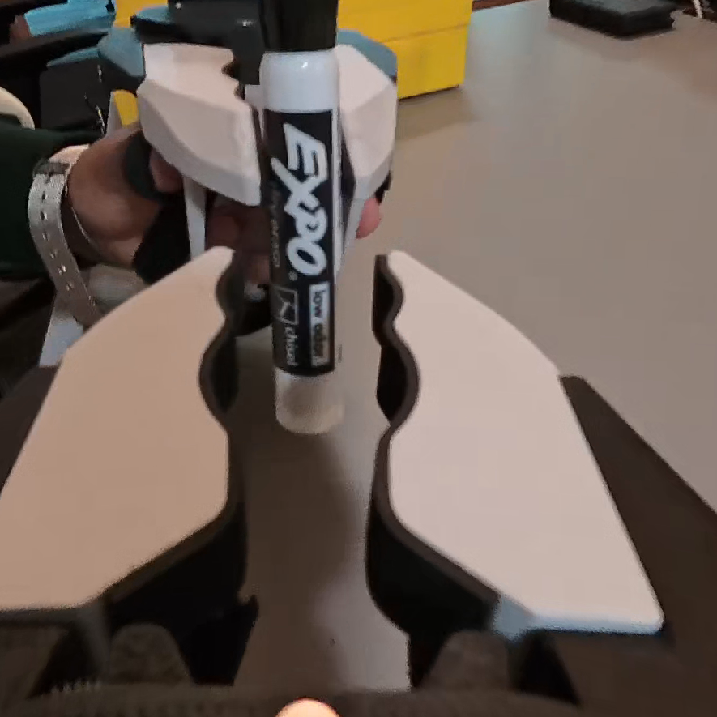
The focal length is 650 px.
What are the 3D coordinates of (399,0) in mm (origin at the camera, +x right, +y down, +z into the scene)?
(30, -272, 472)

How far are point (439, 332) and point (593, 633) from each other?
0.050 m

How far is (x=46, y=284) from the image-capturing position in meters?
1.535

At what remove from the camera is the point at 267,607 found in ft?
0.674

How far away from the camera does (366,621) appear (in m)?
0.201

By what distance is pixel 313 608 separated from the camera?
0.204 meters

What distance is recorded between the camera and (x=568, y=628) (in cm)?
6.8

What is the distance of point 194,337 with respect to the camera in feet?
0.328

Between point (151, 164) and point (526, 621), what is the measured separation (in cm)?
16.7

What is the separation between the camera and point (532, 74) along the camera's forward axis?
0.552 metres

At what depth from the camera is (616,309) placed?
0.301 meters

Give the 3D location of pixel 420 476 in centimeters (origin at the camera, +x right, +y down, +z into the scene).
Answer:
(0.7, 1.4, 8.1)

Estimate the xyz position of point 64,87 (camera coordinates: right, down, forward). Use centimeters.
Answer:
(-47.7, -43.8, 98.4)

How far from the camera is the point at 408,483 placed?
3.15 inches
